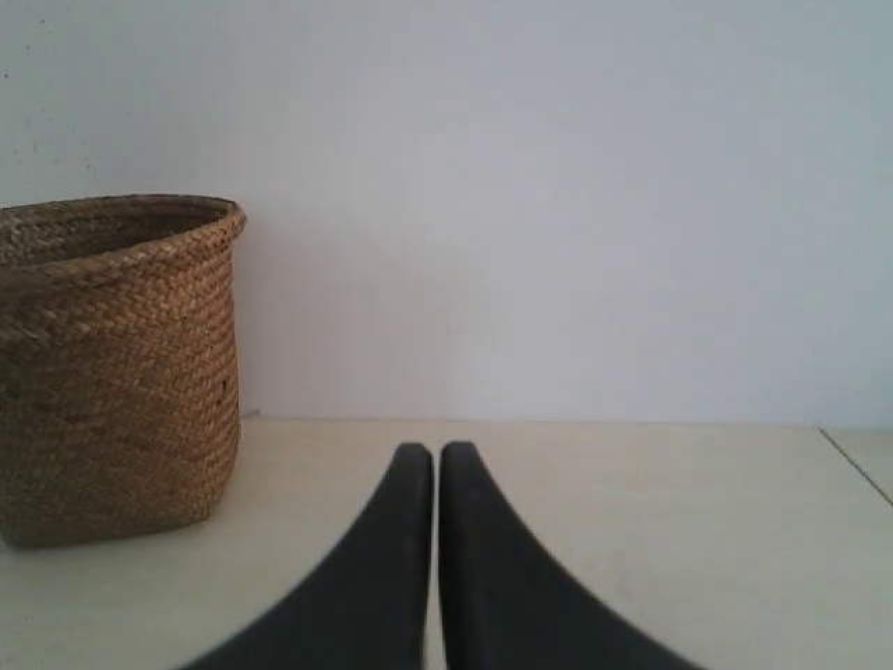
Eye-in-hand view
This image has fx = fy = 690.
The gripper needs to line up with the wicker basket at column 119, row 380; what side-to-side move does that take (centimeters)? Tell me briefly.
=> It comes to 22.3 centimeters to the left.
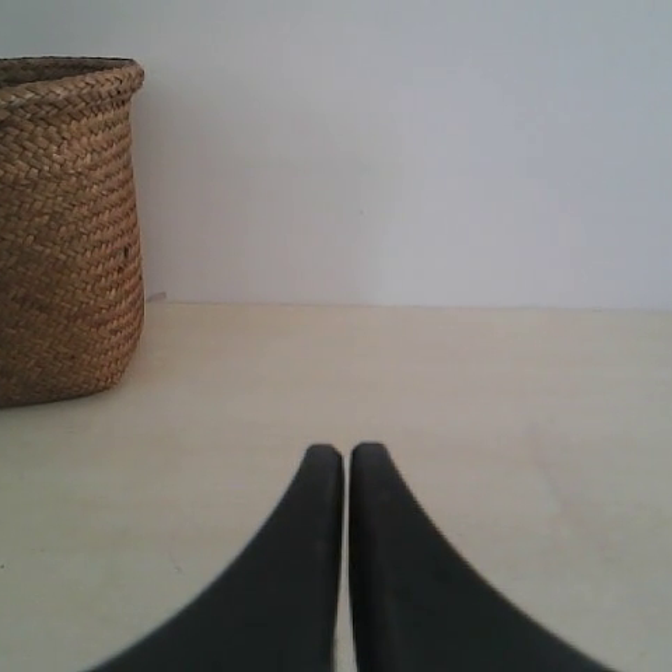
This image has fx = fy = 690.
The gripper needs to line up with the wicker basket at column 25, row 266; what side-to-side move does that take (centimeters)? Tell me briefly.
=> It comes to 21.9 centimeters to the left.
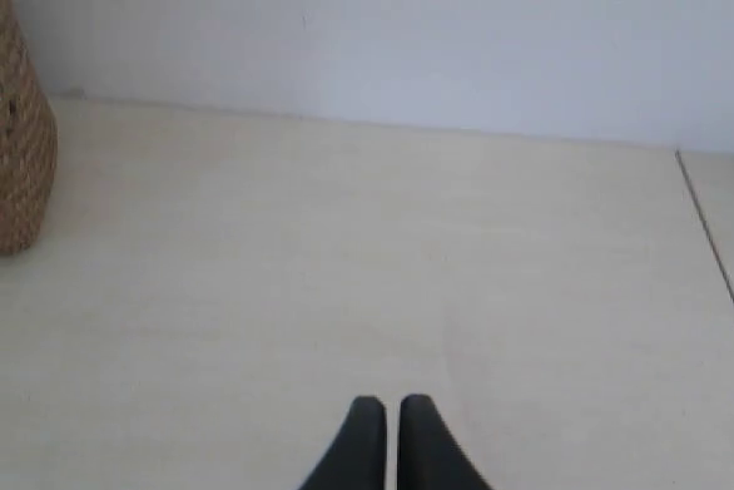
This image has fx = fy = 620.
The gripper needs to line up with the wicker basket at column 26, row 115; what side-to-side move does that take (centimeters)? Tell me briefly.
=> It comes to 25.4 centimeters to the left.
